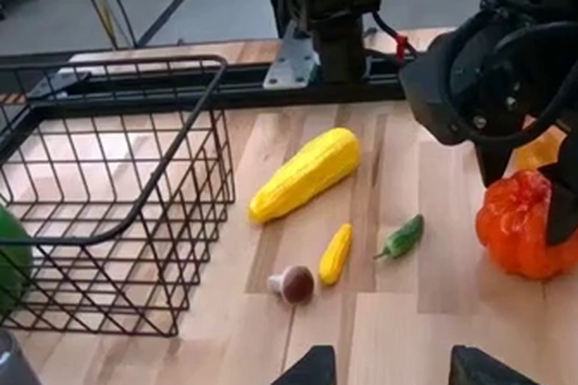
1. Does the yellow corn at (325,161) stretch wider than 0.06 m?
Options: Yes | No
No
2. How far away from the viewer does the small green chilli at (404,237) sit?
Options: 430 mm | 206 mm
430 mm
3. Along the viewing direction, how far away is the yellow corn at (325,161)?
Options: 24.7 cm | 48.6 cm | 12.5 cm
48.6 cm
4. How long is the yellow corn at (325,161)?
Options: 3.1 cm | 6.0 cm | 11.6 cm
11.6 cm
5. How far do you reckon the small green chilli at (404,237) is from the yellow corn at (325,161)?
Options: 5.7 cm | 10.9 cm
10.9 cm
